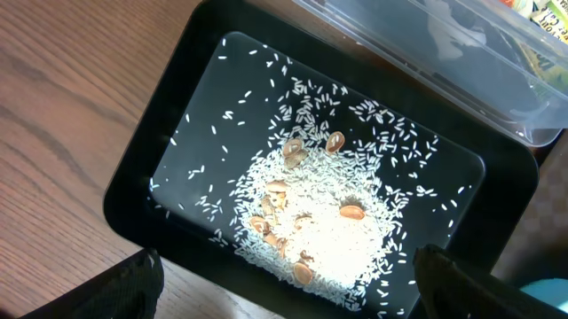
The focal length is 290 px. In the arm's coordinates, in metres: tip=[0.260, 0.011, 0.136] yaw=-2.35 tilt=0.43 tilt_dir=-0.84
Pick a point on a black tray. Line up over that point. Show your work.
Black tray: pixel (222, 17)
Where the gripper would land: (279, 197)
Gap right in the image ≈ -0.045 m
Gap up in the image ≈ 0.141 m
Image right, in the arm's axes = (cos(yaw), sin(yaw)) = (cos(-2.35), sin(-2.35)) = (-0.703, -0.711)
Image up, in the arm's axes = (-sin(yaw), cos(yaw)) = (0.711, -0.703)
Move = gap right · image right + gap up · image up = -0.045 · (-0.703, -0.711) + 0.141 · (0.711, -0.703) = (0.132, -0.067) m
Target = tip + move = (0.260, 0.011) + (0.132, -0.067) = (0.392, -0.056) m
Length of the move = √(0.132² + (-0.067)²) = 0.148 m
Lined up before the move (within 0.02 m)? 0.148 ≥ 0.02, so no
